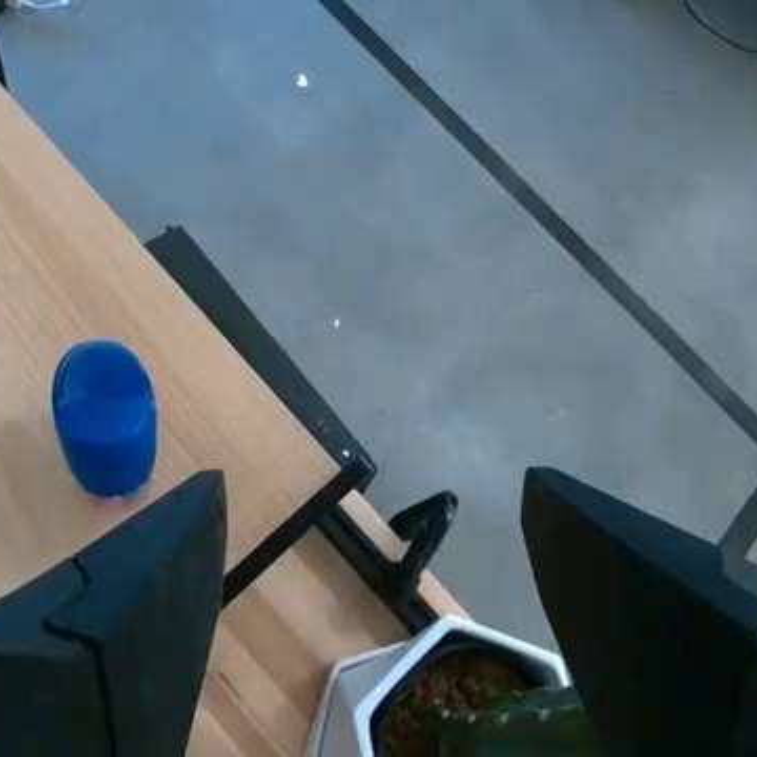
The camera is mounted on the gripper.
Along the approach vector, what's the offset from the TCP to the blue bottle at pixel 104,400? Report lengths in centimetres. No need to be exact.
~16 centimetres
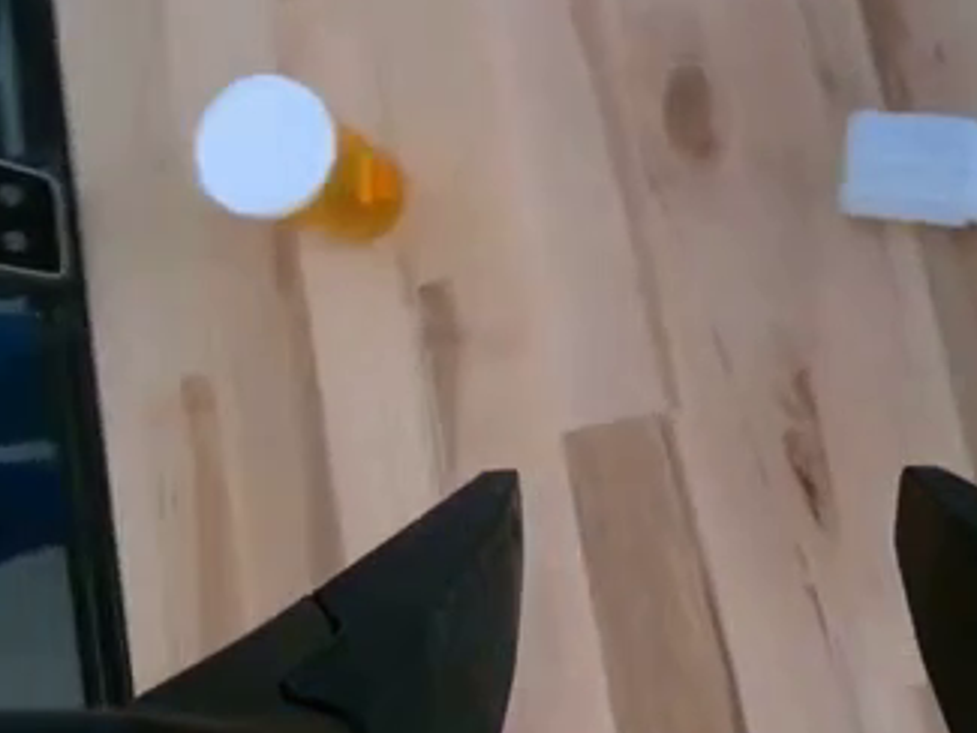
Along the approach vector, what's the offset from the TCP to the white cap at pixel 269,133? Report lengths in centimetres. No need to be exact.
~21 centimetres
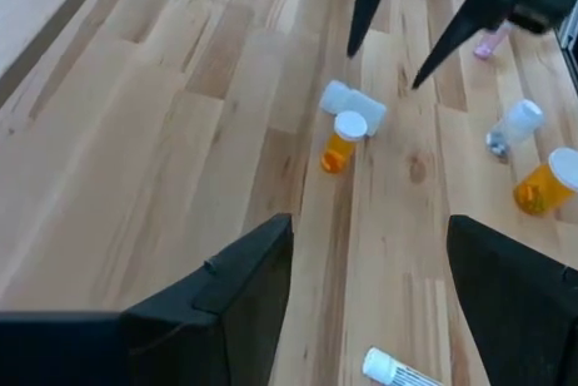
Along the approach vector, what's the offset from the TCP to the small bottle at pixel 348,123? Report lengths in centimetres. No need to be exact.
~22 centimetres
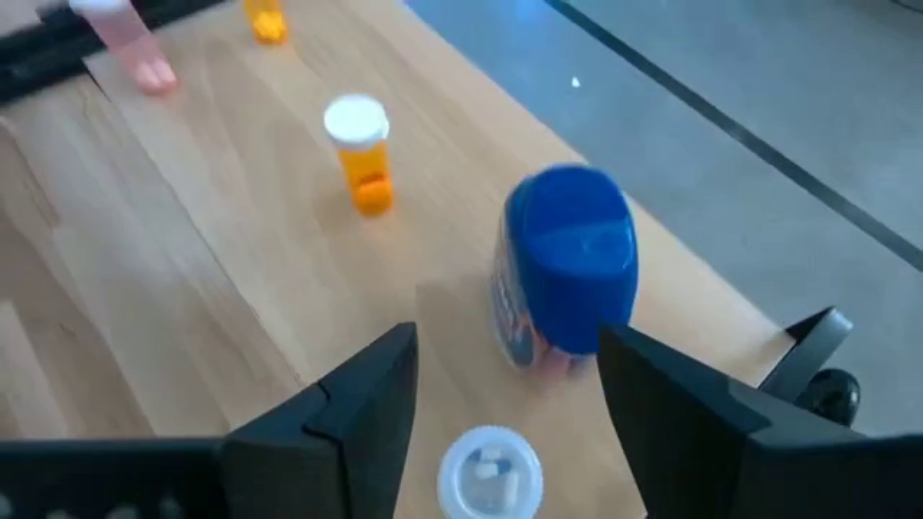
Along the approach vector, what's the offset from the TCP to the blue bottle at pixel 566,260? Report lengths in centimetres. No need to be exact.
~4 centimetres
